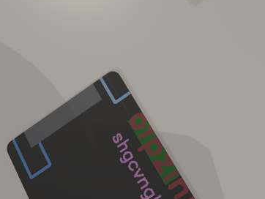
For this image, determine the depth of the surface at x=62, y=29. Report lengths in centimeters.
17.2 cm
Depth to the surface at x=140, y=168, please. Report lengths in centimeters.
14.9 cm
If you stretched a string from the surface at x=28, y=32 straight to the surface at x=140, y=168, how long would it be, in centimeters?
7.5 cm
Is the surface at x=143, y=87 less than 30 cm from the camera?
yes
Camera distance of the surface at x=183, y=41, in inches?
6.1 in
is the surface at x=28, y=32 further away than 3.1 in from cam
yes
